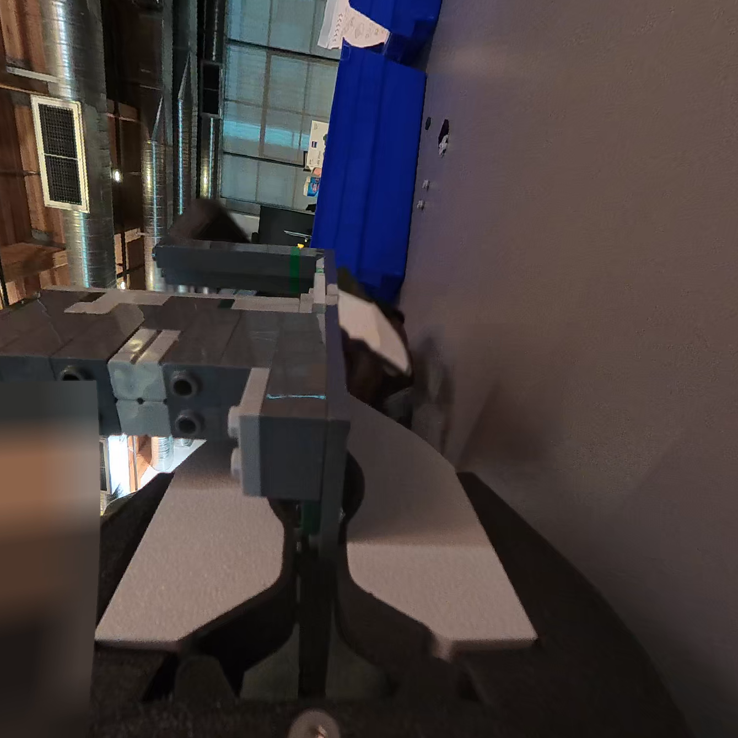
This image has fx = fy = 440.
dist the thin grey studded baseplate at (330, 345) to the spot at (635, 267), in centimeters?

10.1 centimeters

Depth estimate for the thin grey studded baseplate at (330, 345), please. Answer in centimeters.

9.2 centimeters

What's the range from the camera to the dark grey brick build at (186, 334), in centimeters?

8.8 centimeters

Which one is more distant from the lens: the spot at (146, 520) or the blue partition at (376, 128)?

the blue partition at (376, 128)

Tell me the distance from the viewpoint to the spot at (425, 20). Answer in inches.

22.5 inches

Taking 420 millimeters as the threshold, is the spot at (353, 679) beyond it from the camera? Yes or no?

no

